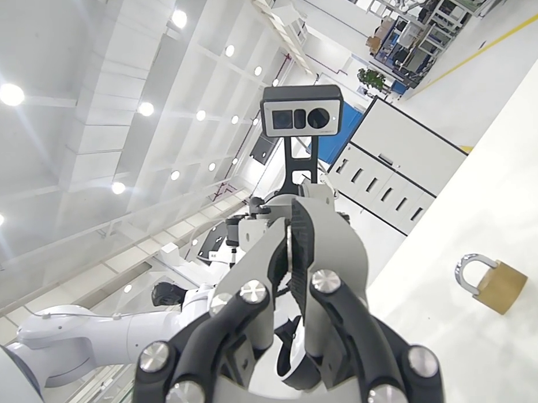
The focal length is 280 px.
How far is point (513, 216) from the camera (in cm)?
30.9
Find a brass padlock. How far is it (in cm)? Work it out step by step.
Position in the image: (500, 286)
Edges: (476, 299), (499, 261)
Size in the image = sqrt((499 - 476)^2 + (299 - 261)^2) = 44 px
Physical size ≈ 4.2 cm
Depth = focal length * physical size / size in the image = 280 * 4.2 / 44 = 26.7 cm
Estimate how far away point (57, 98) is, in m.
2.870
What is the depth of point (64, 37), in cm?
259.2
